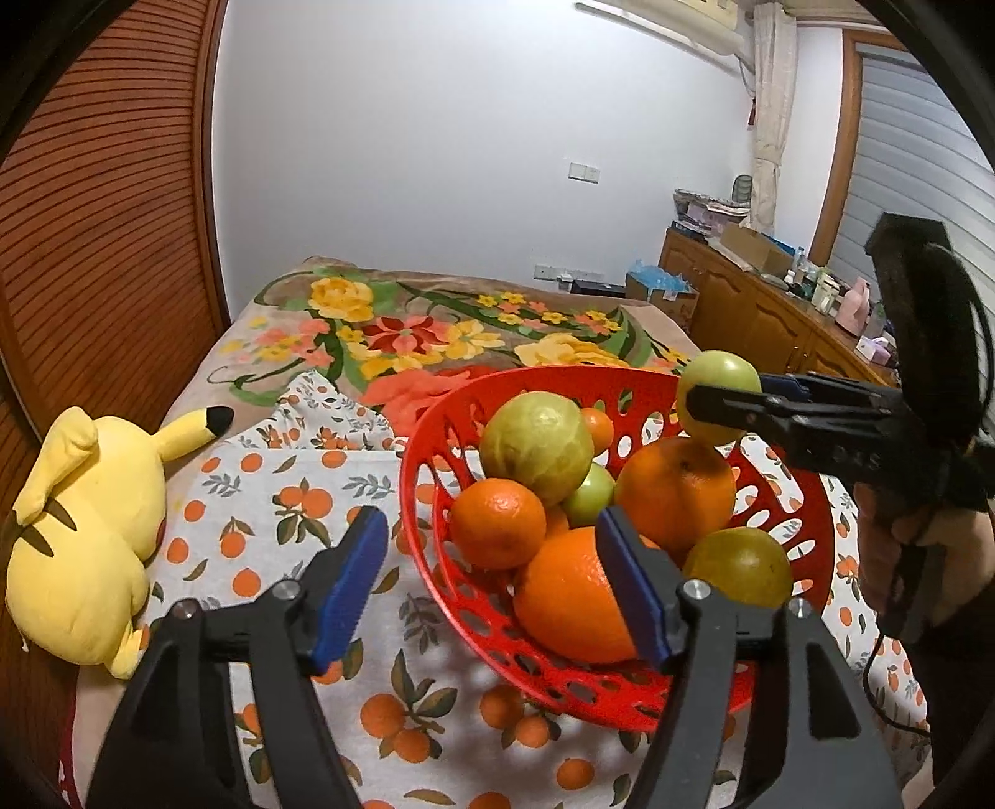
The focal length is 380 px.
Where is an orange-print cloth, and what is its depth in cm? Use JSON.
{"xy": [273, 491], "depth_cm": 25.0}
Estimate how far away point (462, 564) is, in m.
0.182
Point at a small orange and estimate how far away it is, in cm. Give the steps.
Location: (498, 523)
Edge pixels: (463, 557), (533, 493)
Apparent size = sqrt((533 - 463)^2 + (557 - 493)^2) = 95 px
Physical size: about 4.4 cm
Depth = focal length * physical size / apparent size = 380 * 4.4 / 95 = 17.6 cm
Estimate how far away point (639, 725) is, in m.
0.089
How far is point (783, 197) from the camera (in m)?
1.360
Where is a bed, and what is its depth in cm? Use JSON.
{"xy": [435, 330], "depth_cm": 101.9}
